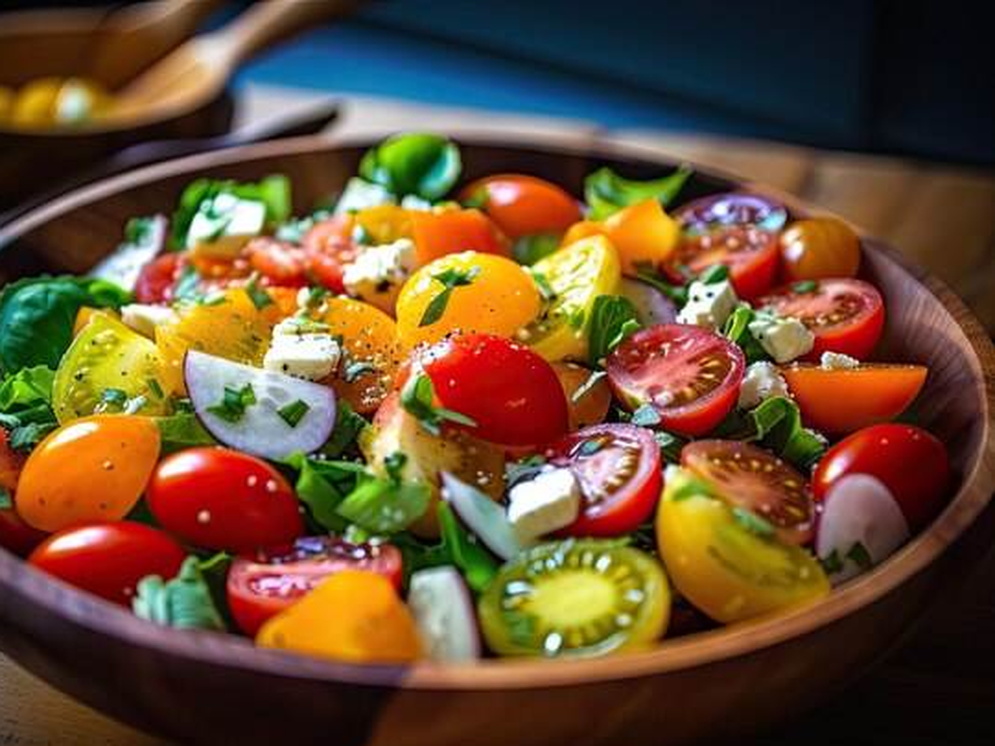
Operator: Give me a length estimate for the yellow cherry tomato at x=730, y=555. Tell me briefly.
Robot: Maybe 3.4cm.
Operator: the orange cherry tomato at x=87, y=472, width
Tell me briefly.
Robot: It's about 2.2cm across.
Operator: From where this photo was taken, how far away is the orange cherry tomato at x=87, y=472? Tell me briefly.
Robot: It's 41.6cm away.
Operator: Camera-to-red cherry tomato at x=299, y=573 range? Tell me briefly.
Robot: Close to 39.6cm.
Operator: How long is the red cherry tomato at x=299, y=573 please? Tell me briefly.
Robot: That's around 3.5cm.
